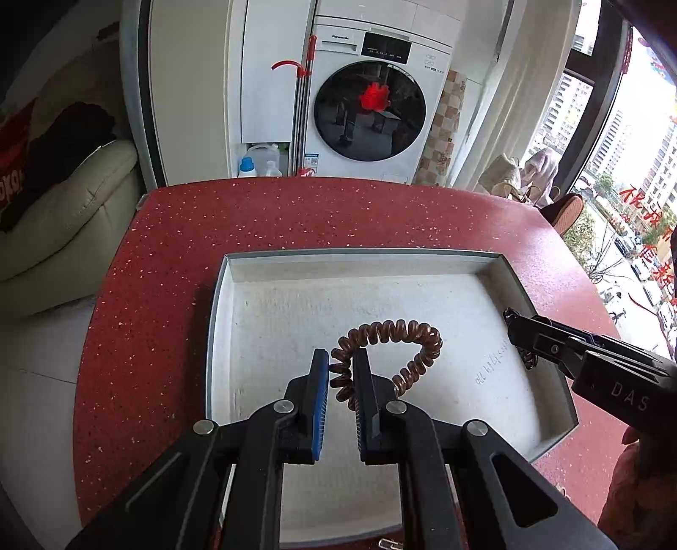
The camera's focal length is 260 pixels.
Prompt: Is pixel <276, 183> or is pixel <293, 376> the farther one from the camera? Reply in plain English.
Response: Pixel <276, 183> is deeper.

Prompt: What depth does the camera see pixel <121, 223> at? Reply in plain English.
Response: Roughly 0.618 metres.

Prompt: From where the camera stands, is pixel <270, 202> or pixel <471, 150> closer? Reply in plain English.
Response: I'd say pixel <270, 202>.

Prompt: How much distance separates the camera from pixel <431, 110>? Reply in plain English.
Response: Estimated at 0.935 metres.

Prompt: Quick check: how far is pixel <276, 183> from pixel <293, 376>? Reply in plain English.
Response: approx 0.268 metres

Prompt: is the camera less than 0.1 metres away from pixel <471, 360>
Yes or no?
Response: No.

